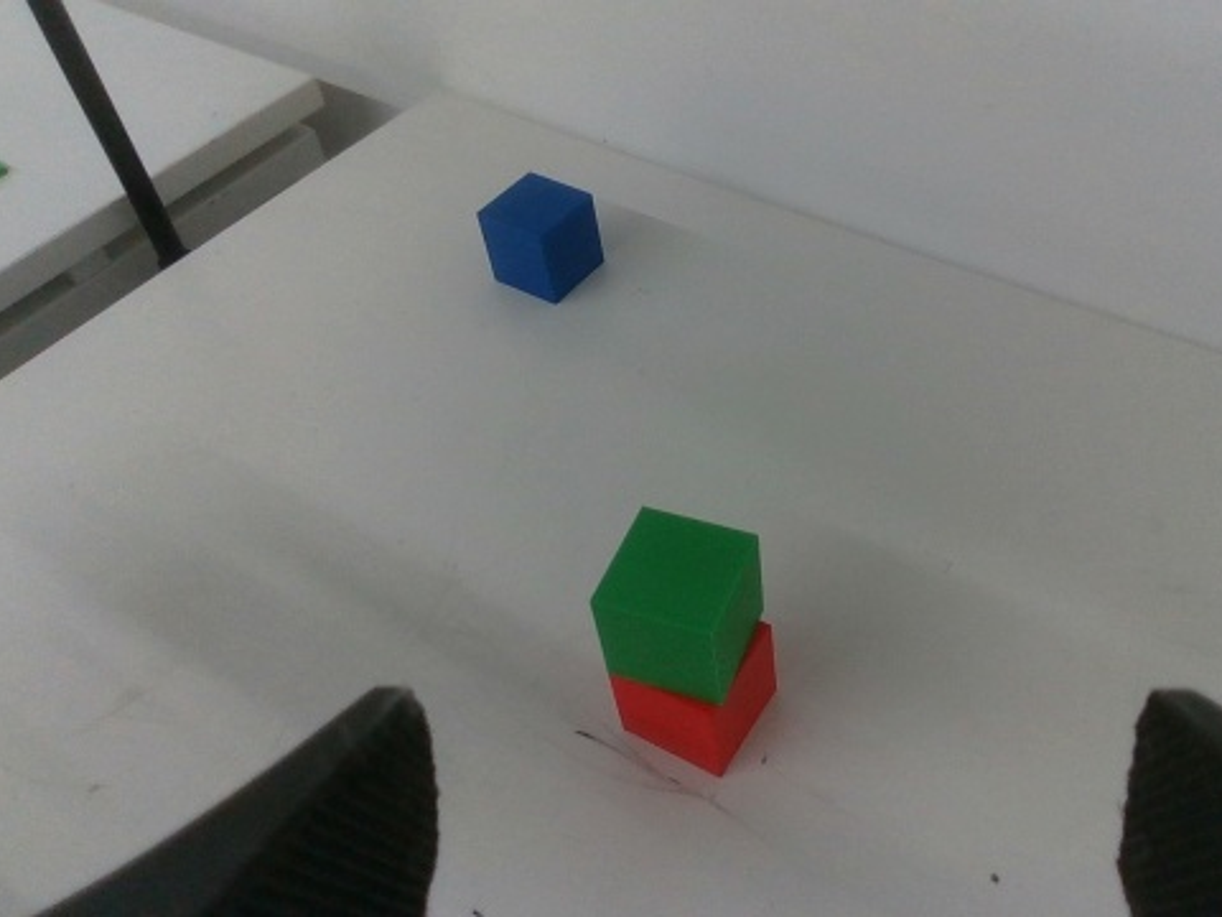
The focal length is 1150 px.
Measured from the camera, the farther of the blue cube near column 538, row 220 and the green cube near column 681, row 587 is the blue cube.
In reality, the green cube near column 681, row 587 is 6.3 cm wide.
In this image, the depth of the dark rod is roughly 75.2 cm.
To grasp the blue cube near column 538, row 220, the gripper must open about 7.9 cm.
